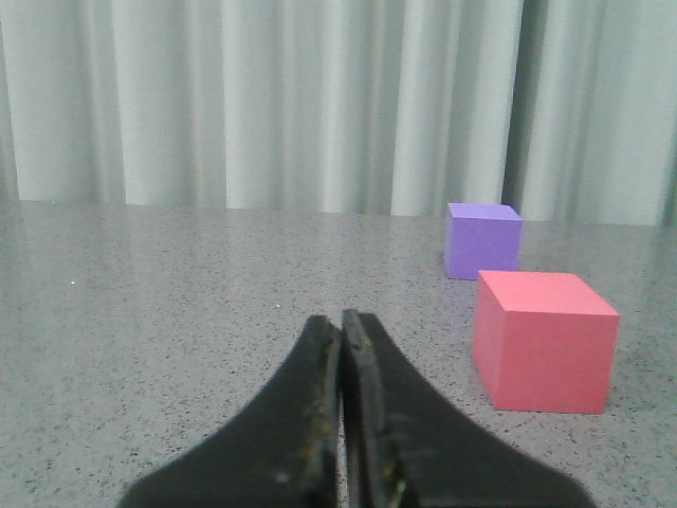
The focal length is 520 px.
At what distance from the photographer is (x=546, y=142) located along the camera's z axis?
67.9cm

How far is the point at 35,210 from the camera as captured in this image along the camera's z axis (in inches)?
27.49

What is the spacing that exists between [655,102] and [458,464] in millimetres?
733

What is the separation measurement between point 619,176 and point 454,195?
0.216 metres

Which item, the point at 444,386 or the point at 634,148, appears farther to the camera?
the point at 634,148

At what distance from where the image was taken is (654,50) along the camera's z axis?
646 millimetres

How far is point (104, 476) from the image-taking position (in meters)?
0.236

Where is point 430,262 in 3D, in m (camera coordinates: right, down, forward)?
(0.091, 0.033, 0.523)

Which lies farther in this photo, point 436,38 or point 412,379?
point 436,38

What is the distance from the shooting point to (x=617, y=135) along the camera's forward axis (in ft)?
2.258

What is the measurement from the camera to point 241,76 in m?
0.682

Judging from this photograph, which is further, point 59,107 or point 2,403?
point 59,107

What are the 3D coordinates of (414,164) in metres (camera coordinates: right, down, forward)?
(0.101, -0.089, 0.698)

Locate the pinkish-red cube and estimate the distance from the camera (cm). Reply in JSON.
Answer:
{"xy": [543, 338], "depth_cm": 27.8}

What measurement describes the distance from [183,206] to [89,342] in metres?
0.400

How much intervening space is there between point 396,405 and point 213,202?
27.87 inches

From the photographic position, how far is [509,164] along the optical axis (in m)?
0.715

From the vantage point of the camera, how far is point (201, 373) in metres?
0.320
